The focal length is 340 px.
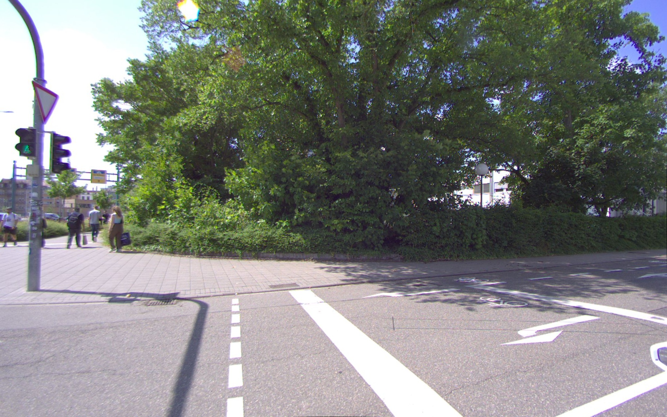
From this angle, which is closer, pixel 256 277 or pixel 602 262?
pixel 256 277

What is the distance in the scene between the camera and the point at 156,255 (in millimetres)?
12511

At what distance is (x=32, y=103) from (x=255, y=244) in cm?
680

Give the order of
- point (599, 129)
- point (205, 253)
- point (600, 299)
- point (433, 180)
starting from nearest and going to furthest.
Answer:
point (600, 299) < point (205, 253) < point (433, 180) < point (599, 129)

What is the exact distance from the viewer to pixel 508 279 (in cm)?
939

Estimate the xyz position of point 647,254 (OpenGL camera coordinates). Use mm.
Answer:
(15021, -2008, -16490)

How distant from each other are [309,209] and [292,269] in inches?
95.3

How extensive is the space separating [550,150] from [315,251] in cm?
1505

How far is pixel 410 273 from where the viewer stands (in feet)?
33.0

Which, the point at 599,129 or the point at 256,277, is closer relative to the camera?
the point at 256,277

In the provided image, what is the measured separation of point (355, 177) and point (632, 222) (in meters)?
18.0

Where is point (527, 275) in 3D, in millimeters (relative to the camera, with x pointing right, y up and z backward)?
(5653, -1835, -10101)

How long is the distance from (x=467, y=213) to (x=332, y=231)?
217 inches

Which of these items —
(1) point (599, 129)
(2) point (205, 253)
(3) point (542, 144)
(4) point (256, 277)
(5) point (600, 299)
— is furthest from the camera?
(3) point (542, 144)

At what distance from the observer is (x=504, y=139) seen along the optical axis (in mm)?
16075

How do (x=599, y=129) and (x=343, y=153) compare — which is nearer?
(x=343, y=153)

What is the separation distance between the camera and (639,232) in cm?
2052

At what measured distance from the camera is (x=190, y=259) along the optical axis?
12.0m

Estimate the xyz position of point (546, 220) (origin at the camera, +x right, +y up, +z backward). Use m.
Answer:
(9.99, -0.45, -16.19)

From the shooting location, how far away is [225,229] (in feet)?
40.8

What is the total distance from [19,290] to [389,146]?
11725 mm

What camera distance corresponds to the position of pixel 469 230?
13702 millimetres

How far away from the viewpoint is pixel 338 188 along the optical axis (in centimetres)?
1216
